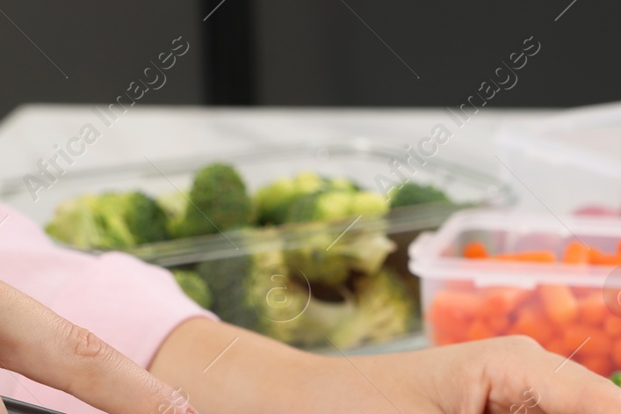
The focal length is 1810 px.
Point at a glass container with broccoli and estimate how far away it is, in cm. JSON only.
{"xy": [270, 250], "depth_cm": 71.7}
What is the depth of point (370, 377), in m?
0.597
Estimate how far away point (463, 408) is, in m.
0.586
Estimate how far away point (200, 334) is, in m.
0.624
